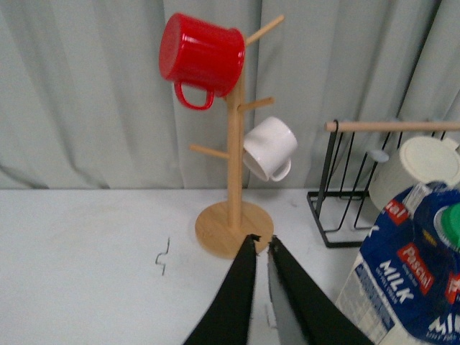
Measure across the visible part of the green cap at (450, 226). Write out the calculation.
True size ≈ 2.3 cm
Endpoints: (450, 206), (450, 241)
Size in the image = 241 − 206 = 35 px
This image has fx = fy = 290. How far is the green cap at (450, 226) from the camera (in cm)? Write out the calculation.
Distance from the camera = focal length × true size / size in the image = 290 × 2.3 / 35 = 19.1 cm
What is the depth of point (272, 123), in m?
0.396
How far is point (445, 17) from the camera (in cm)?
37.2
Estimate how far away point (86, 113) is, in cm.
43.3
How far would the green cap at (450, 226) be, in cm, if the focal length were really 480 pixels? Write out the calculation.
Distance from the camera = focal length × true size / size in the image = 480 × 2.3 / 35 = 31.5 cm
